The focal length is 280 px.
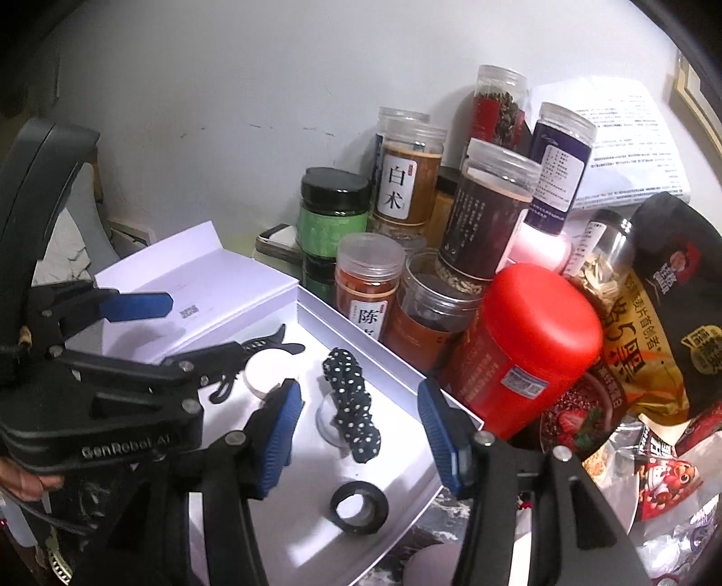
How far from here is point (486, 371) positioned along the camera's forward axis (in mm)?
176

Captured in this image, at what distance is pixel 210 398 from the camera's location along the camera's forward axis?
0.748 feet

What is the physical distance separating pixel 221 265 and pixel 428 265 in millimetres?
269

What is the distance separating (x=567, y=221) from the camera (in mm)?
200

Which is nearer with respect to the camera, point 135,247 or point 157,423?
point 157,423

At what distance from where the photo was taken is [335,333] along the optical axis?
0.27 metres

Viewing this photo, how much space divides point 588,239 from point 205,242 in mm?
506

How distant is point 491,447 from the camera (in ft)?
0.23

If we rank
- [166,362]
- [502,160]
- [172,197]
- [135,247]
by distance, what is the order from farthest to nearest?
1. [135,247]
2. [172,197]
3. [502,160]
4. [166,362]

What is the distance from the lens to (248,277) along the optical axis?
297 millimetres

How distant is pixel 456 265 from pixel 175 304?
0.28 m

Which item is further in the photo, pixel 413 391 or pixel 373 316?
pixel 373 316

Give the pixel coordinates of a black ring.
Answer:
[359, 507]

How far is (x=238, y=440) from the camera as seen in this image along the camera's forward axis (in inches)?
2.88

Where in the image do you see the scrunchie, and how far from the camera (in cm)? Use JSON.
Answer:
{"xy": [350, 401], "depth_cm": 19.0}

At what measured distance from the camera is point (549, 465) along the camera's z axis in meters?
0.06

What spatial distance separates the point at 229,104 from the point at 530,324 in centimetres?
52.6

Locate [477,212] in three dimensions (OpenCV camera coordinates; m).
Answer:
(0.085, -0.071, 0.176)

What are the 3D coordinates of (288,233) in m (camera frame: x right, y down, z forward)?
(-0.109, -0.123, 0.413)
